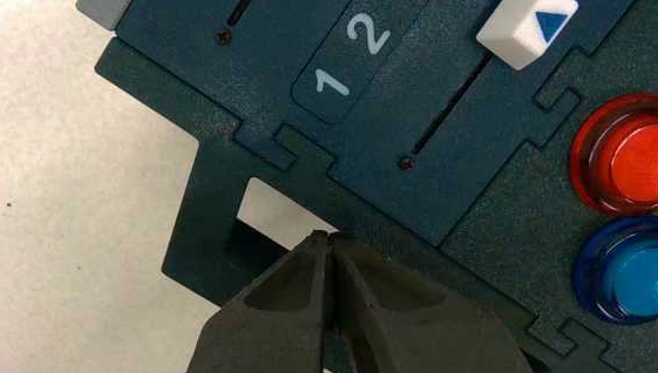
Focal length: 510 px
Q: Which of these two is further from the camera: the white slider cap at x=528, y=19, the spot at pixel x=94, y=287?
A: the spot at pixel x=94, y=287
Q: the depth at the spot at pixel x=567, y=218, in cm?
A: 13.7 centimetres
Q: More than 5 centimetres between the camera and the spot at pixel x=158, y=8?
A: yes
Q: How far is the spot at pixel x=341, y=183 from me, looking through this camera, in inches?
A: 4.9 inches
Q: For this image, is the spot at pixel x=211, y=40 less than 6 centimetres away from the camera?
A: no
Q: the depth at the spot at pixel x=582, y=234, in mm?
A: 139 millimetres
